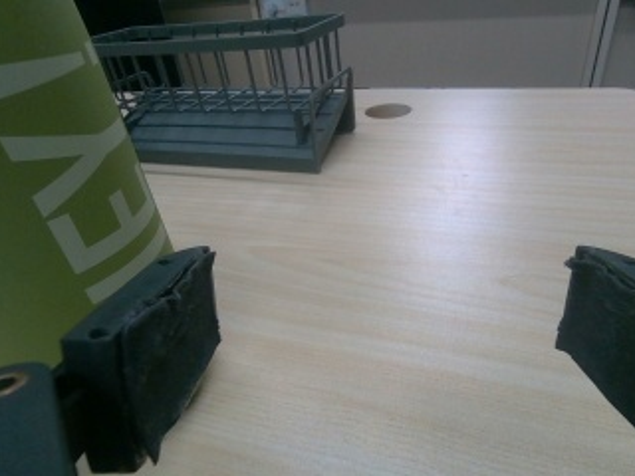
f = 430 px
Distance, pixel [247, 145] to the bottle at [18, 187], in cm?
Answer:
27.1 centimetres.
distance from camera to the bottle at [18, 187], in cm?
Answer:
11.0 centimetres.
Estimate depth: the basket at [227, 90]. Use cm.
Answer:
40.1 centimetres.
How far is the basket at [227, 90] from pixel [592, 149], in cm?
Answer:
31.5 centimetres.
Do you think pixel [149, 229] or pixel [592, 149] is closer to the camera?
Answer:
Pixel [149, 229].
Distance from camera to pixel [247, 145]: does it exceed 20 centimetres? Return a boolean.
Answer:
True
